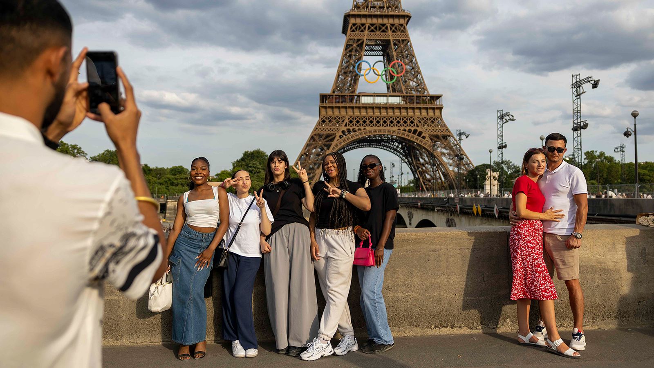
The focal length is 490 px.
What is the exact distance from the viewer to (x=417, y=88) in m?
51.8

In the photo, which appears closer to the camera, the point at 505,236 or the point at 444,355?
the point at 444,355

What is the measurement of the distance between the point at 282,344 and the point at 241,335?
0.39 meters

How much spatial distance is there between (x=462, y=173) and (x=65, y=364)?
51083mm

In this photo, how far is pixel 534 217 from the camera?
469 cm

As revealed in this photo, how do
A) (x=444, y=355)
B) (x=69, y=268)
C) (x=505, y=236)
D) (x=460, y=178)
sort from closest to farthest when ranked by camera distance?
(x=69, y=268) < (x=444, y=355) < (x=505, y=236) < (x=460, y=178)

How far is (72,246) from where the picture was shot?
1017 mm

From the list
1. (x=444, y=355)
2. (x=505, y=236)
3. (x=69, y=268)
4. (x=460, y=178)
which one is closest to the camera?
(x=69, y=268)

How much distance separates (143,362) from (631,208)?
14.9m

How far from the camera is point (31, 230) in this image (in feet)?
3.18

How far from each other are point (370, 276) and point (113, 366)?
240 centimetres

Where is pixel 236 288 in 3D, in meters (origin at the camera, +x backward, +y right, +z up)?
(-4.64, -0.86, -1.00)

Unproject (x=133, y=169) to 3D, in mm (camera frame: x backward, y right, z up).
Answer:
(-1288, -513, 37)

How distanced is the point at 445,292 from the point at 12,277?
15.3 feet

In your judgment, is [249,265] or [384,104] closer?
[249,265]

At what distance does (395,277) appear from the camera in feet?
16.6

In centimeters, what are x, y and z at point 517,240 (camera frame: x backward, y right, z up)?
(-477, 187, -56)

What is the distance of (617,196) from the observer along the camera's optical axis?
67.4 feet

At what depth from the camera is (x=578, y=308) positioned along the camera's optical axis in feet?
15.3

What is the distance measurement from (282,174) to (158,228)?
3740mm

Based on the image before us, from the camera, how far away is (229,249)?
4664mm

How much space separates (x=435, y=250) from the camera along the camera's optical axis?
16.9 ft
